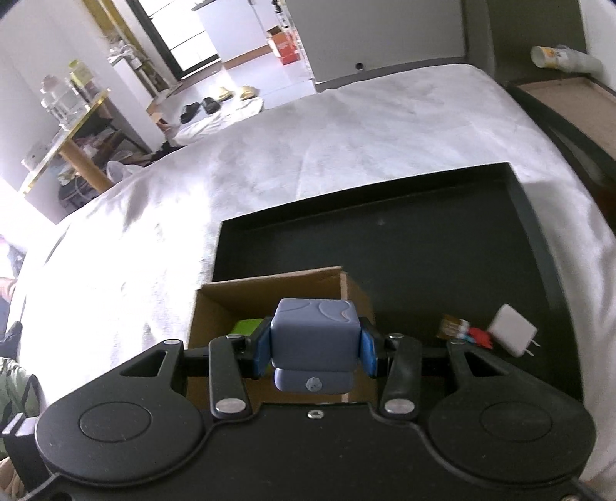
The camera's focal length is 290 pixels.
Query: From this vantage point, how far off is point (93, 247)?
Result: Looks like 59.2 centimeters.
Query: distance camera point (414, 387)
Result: That's 6.3 centimeters.
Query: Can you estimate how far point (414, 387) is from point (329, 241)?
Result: It comes to 30.5 centimeters.
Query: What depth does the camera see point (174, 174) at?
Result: It's roughly 60.9 centimeters from the lens.
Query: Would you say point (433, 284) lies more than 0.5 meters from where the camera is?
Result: no
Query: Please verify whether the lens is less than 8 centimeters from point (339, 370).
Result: no
